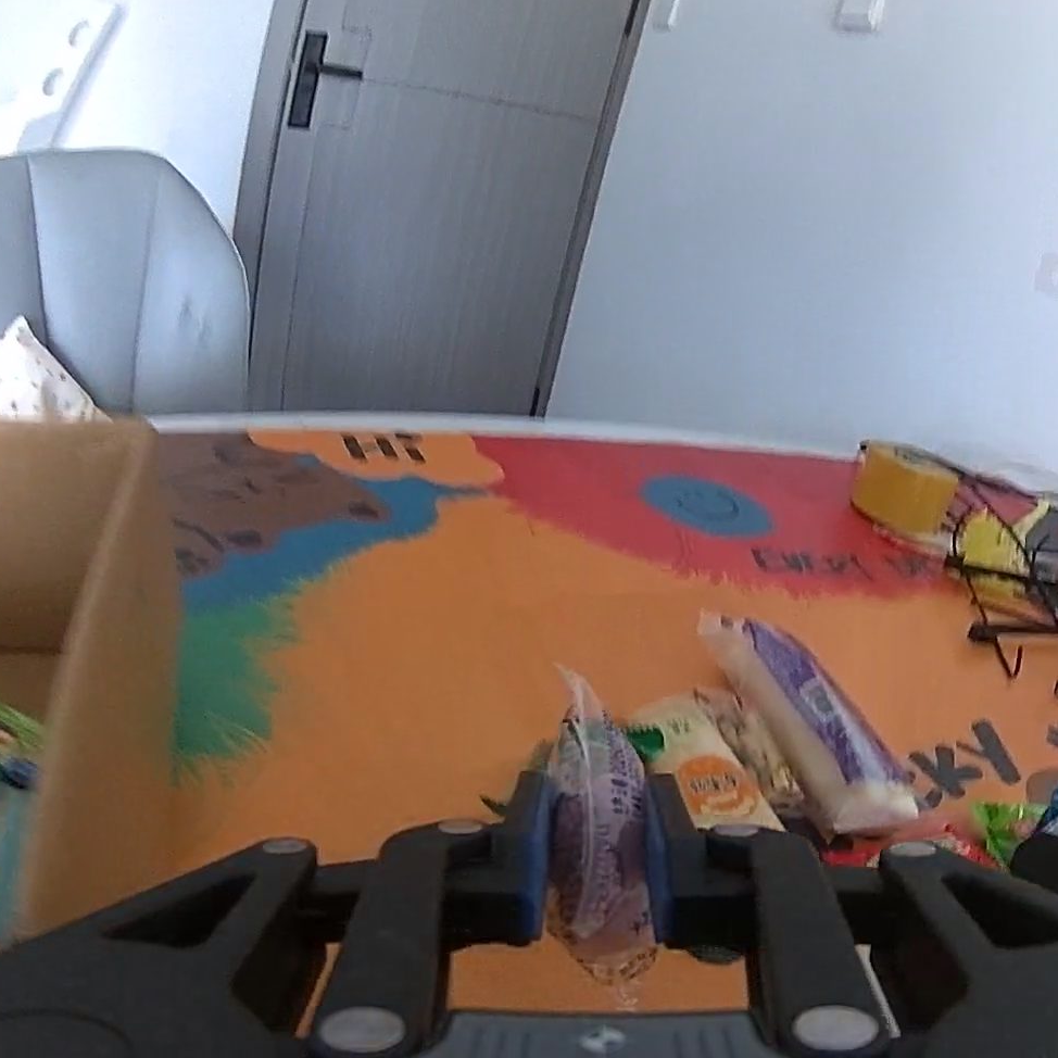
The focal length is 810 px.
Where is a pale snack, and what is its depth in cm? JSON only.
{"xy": [860, 795], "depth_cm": 28.6}
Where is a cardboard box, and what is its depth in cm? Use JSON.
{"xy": [10, 555], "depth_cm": 23.8}
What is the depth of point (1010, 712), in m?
0.42
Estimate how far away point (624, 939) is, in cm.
12.4
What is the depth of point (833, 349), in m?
1.21
